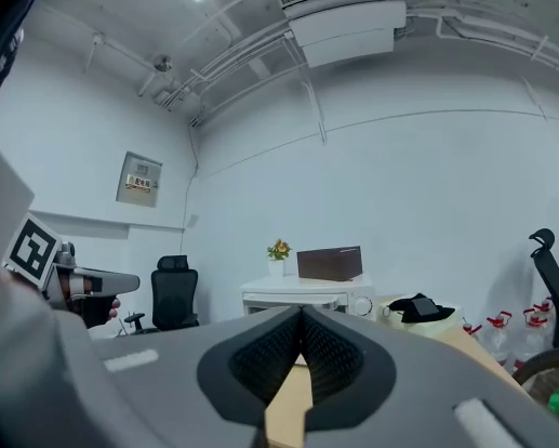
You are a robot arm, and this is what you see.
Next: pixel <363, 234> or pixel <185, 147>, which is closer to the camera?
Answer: Pixel <363, 234>
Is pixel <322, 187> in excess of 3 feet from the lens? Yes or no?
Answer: Yes
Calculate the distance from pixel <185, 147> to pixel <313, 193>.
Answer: Around 6.2 feet
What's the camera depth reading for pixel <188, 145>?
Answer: Around 6.8 feet
